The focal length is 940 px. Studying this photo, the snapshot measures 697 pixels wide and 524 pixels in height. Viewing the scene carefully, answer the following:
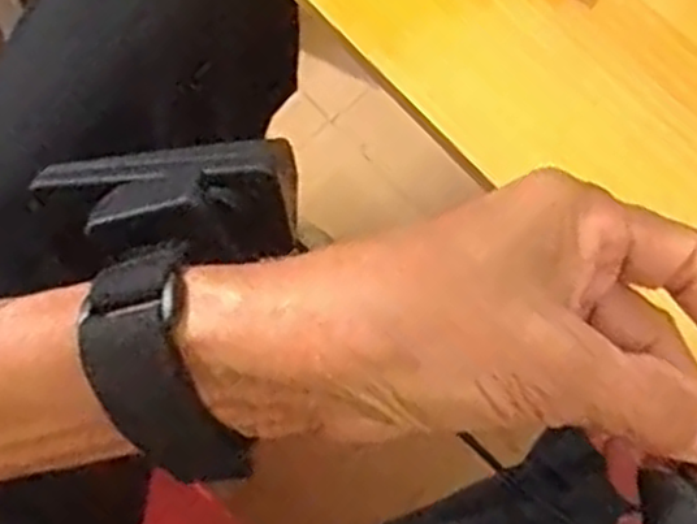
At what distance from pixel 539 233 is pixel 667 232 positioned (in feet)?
0.136

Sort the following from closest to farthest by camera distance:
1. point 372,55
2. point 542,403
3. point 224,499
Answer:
1. point 542,403
2. point 372,55
3. point 224,499

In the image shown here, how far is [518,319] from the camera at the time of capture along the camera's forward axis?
0.217 metres

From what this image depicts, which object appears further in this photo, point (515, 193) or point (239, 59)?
point (239, 59)

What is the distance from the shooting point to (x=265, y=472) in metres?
0.625

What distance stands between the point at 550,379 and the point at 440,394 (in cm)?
2.5

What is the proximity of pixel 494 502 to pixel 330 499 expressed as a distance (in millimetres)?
207

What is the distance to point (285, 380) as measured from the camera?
22.3cm

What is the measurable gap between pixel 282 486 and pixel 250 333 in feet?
1.399

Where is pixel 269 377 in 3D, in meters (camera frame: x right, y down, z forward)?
(-0.018, 0.027, 0.223)

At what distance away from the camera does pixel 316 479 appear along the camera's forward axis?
2.050ft

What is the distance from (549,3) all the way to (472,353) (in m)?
0.232

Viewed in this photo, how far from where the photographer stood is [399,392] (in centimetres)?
21.7

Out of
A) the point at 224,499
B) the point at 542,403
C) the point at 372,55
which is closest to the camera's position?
the point at 542,403

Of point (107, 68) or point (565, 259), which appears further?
point (107, 68)

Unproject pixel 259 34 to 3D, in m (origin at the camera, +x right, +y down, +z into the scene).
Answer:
(-0.042, -0.108, 0.445)

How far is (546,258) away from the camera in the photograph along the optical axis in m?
0.228

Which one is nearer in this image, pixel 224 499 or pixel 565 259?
pixel 565 259

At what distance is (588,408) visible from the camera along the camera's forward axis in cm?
21.9

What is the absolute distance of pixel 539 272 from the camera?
22.6 cm

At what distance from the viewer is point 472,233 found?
0.228 metres

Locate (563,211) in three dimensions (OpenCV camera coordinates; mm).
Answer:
(54, -13, 235)

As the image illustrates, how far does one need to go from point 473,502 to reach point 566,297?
0.758ft
